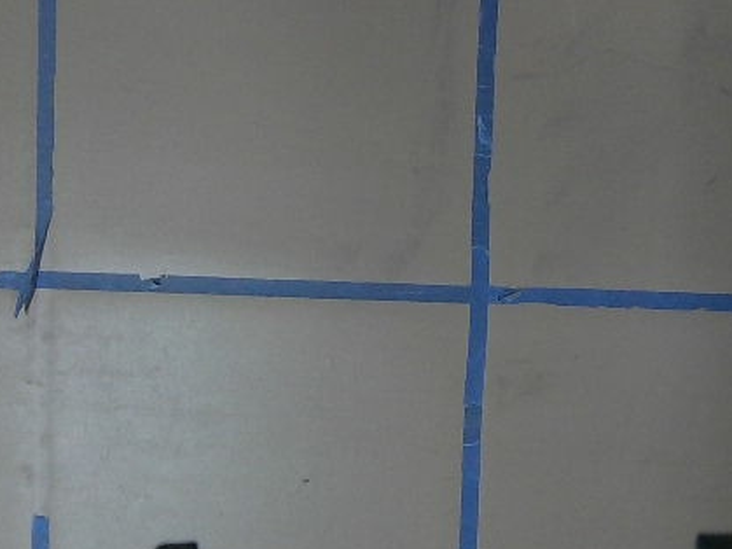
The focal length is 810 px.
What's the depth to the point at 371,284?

44.8cm.

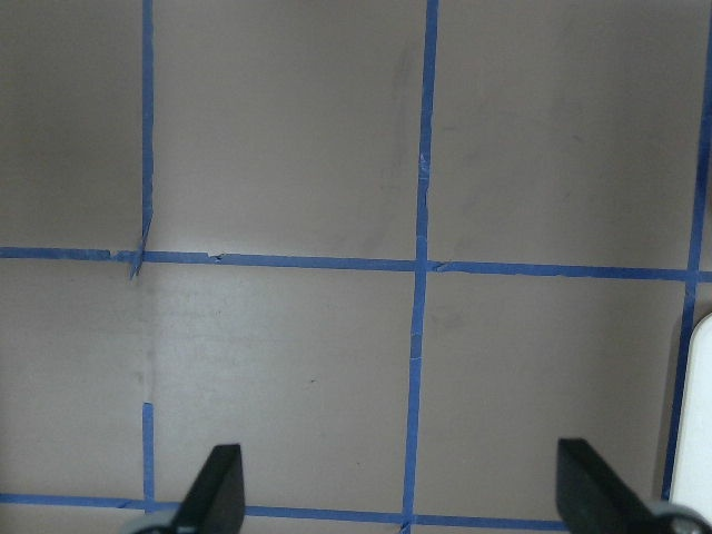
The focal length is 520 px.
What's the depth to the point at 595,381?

46.4cm.

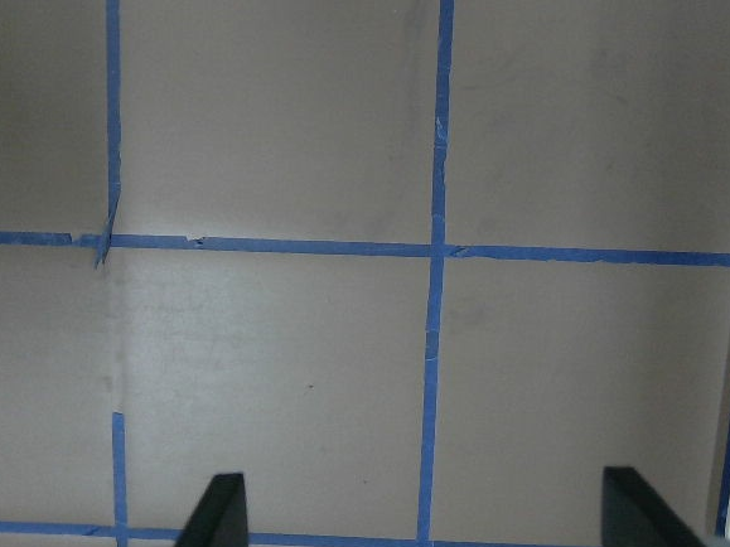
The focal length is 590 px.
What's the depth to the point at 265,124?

42.9cm.

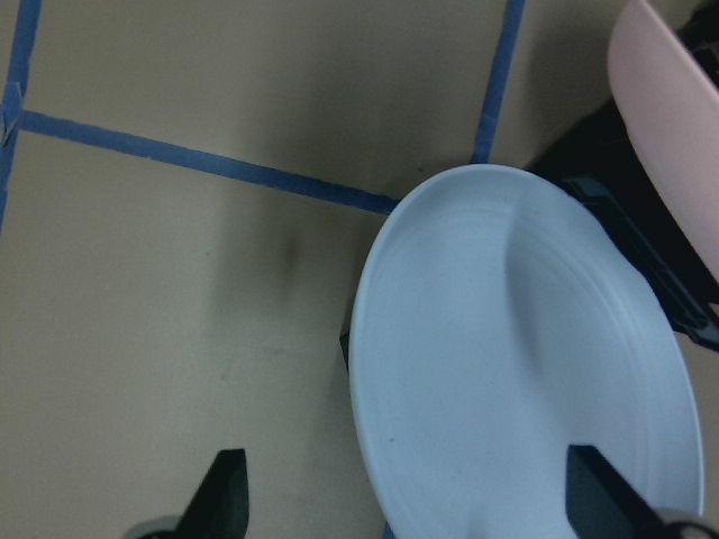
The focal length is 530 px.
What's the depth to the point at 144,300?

26.8cm.

